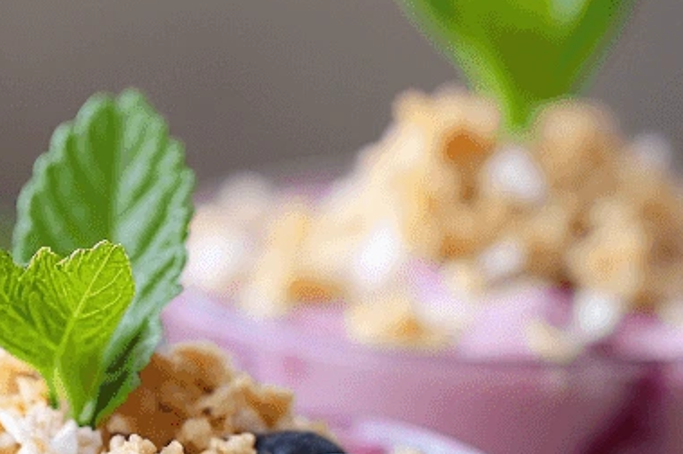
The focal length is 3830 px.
the mint sprig near (89, 254) range from camera: 0.336m
farthest of the spot at pixel (572, 226) and the spot at pixel (100, 307): the spot at pixel (572, 226)
the spot at pixel (267, 332) depth value: 0.408m
